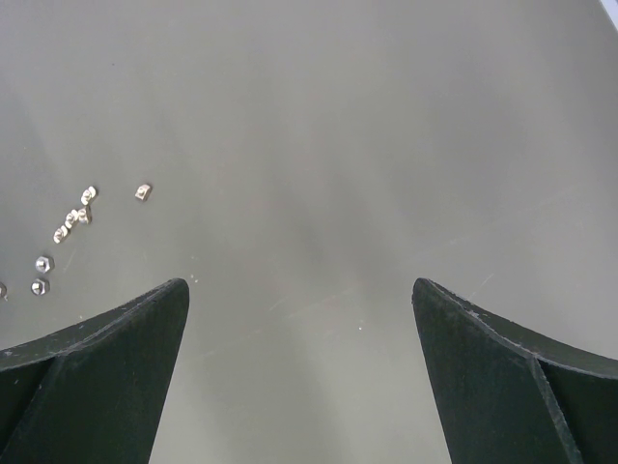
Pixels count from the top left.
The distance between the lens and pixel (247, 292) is 0.296 m.
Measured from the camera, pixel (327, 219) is 0.284 m away.
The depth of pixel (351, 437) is 0.284 m.
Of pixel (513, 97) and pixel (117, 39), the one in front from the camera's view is pixel (513, 97).
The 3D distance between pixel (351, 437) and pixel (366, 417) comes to 0.020 m.
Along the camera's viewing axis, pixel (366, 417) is 0.282 m out.
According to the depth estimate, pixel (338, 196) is 0.282 m from the camera.
